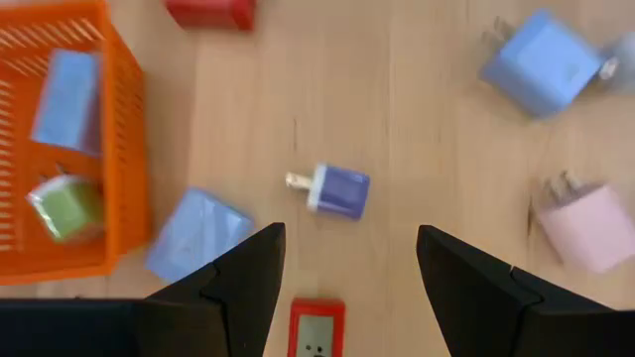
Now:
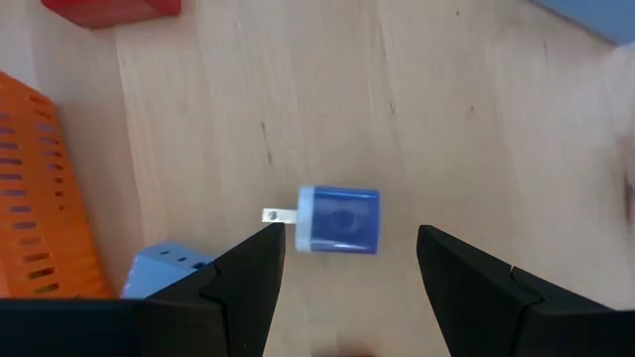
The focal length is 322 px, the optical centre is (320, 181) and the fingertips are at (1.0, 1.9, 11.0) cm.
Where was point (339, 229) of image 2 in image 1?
[339, 197]
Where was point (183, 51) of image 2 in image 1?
[247, 58]
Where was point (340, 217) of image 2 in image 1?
[341, 189]
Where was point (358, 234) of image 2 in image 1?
[351, 204]
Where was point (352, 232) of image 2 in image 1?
[347, 201]
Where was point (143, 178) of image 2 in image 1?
[197, 139]
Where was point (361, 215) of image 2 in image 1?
[355, 190]
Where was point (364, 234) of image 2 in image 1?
[355, 205]
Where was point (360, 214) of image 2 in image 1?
[355, 190]
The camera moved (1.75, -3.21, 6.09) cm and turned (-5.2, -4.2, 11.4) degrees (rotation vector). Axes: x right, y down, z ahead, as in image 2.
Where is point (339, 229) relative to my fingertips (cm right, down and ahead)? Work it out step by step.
Match in image 1: (339, 197)
Lens distortion: small
With the camera's turn undone = (339, 197) rotated by (5.2, 4.2, -11.4) degrees = (363, 161)
Parallax in y = 161 - 229 = -68 px
Pixels from centre = 161 - 181 = -20 px
Depth = (focal length * move down - pixels from centre * move ahead) / parallax = (322 * (-3.21) - (-20) * 6.09) / (-68) = (-1033.62 - (-121.8)) / (-68) = -911.82 / (-68) = 13.4 cm
Right of the camera = (x - centre x) * depth / focal length = (339 - 320) * 13.4 / 322 = 0.8 cm
Down from the camera = (y - centre y) * depth / focal length = (229 - 181) * 13.4 / 322 = 2.0 cm
From the fingertips = (right, down, depth) - fingertips = (0.8, 2.0, 13.4) - (1.0, 1.9, 11.0) = (-0.2, 0.1, 2.4) cm
If I closed now, would that point be between the fingertips? no
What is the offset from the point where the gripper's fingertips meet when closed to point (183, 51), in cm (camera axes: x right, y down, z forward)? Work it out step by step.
Match in image 1: (247, 58)
Lens distortion: small
With the camera's turn undone = (247, 58) rotated by (5.2, 4.2, -11.4) degrees = (243, 41)
Parallax in x = 243 - 183 = 60 px
Pixels from centre = 243 - 320 = -77 px
Depth = (focal length * move right - pixels from centre * move ahead) / parallax = (322 * 1.75 - (-77) * 6.09) / 60 = (563.5 - (-468.93)) / 60 = 1032.43 / 60 = 17.2 cm
Right of the camera: about -7.4 cm
Down from the camera: about -7.1 cm
From the fingertips = (right, down, depth) - fingertips = (-7.4, -7.1, 17.2) - (1.0, 1.9, 11.0) = (-8.4, -9.0, 6.2) cm
If I closed now, would that point be between the fingertips? no
